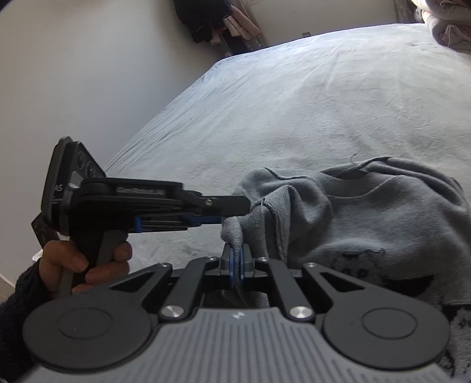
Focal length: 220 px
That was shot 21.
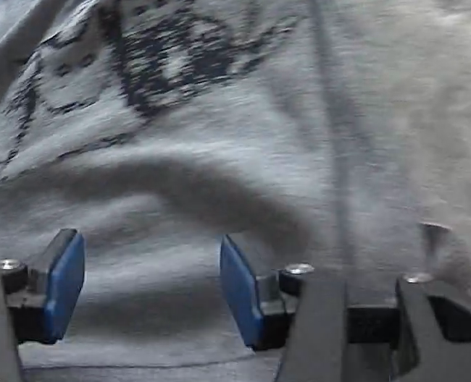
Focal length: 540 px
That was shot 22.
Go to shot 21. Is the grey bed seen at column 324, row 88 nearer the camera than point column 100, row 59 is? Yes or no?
Yes.

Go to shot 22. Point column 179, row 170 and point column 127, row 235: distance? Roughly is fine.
I'd say 0.04 m.

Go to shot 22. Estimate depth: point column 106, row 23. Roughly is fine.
About 0.37 m from the camera.

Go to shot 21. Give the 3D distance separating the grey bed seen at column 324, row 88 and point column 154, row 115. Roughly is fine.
That's roughly 1.54 m.

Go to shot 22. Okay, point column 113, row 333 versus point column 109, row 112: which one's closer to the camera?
Should be point column 113, row 333.

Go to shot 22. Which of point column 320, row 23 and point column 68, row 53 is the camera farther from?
It would be point column 68, row 53.

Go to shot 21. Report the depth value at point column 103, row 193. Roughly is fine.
About 0.13 m from the camera.

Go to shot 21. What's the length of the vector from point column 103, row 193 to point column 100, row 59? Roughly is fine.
Somewhere around 1.74 m.

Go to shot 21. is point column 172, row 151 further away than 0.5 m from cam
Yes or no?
Yes.

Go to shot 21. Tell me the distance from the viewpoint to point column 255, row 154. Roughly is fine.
0.39 m from the camera.

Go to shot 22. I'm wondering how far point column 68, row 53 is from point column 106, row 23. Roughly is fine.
Around 0.04 m.

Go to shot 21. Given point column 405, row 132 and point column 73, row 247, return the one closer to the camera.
Point column 73, row 247, I think.

